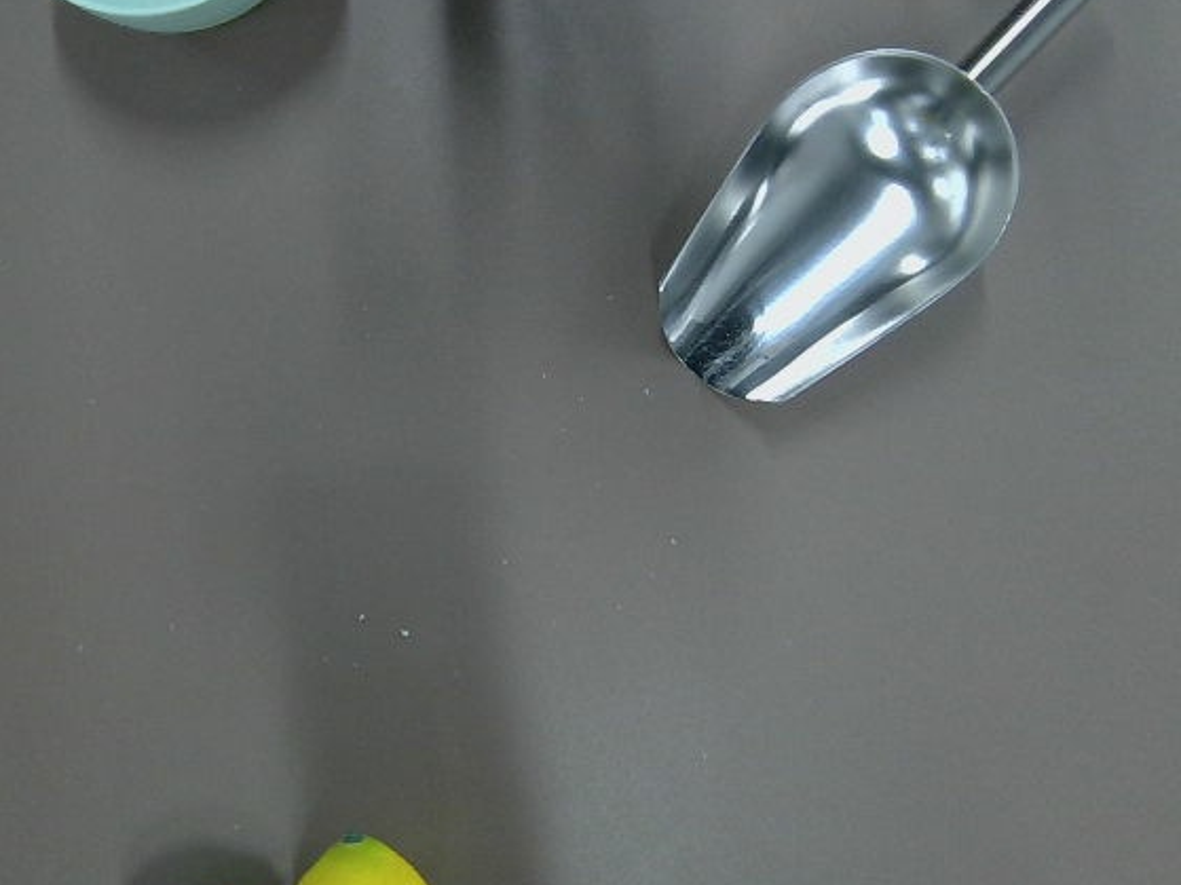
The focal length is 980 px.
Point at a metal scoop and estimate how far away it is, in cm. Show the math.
Location: (869, 195)
Edge pixels: (868, 53), (1001, 236)
Size in pixels = sqrt((1001 - 868)^2 + (236 - 53)^2) = 226 px
Physical size ≈ 8.7 cm
Distance from the camera = focal length * physical size / size in pixels = 980 * 8.7 / 226 = 37.7 cm
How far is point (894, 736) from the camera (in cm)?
38.9
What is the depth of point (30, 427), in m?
0.429
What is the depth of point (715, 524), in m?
0.402
